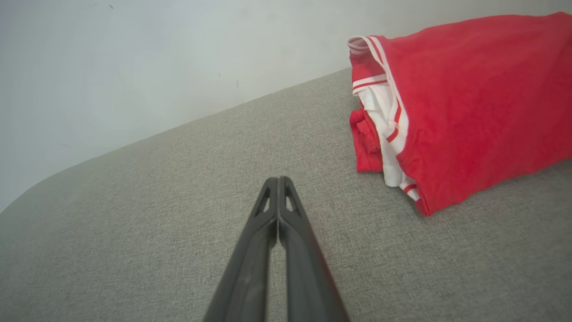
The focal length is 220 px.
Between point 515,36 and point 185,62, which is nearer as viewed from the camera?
point 515,36

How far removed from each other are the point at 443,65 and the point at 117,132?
25.63 inches

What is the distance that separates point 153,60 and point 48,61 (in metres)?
0.228

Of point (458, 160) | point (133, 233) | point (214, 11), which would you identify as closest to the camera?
point (458, 160)

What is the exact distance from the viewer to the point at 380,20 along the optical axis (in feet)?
1.466

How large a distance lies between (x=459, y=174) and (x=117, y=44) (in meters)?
0.590

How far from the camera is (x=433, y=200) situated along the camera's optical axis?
13.7 cm

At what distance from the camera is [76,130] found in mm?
526

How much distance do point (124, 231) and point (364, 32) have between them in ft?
1.741

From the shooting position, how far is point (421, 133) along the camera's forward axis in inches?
5.47

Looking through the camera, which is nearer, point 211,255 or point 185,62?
point 211,255

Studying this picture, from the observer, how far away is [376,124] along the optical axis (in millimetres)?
167

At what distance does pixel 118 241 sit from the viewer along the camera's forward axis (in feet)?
0.654

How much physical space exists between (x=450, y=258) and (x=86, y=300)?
25.8 centimetres

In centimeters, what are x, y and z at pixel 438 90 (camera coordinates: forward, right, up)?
(15.4, 11.0, 5.0)

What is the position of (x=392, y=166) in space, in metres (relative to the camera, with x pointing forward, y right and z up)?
(0.157, 0.077, -0.004)

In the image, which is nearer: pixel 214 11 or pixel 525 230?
pixel 525 230

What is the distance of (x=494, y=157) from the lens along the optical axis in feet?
0.455

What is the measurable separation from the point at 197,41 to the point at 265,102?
230mm

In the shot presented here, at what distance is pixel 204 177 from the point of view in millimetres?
231

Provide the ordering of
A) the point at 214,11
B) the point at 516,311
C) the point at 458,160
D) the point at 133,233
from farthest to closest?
1. the point at 214,11
2. the point at 133,233
3. the point at 458,160
4. the point at 516,311

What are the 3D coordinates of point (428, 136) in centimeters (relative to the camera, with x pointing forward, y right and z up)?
(13.8, 9.1, 1.5)

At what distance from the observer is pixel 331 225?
15.7 cm
